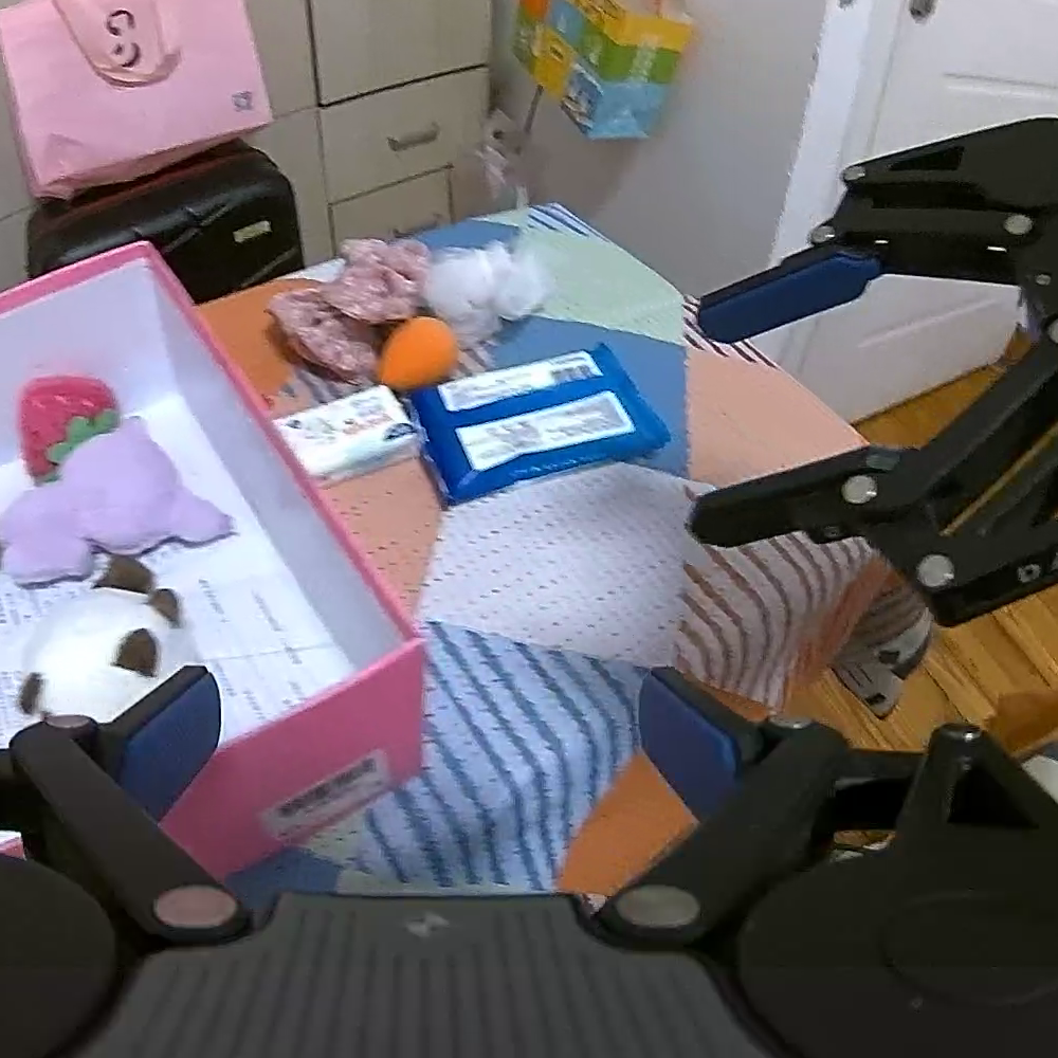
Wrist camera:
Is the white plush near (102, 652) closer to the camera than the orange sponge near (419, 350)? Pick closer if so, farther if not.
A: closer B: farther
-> A
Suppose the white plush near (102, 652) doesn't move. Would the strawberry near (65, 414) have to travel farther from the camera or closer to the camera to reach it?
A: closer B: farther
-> A
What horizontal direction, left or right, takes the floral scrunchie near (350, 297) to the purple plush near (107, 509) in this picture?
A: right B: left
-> B
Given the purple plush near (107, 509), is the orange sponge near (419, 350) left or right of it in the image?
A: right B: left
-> A
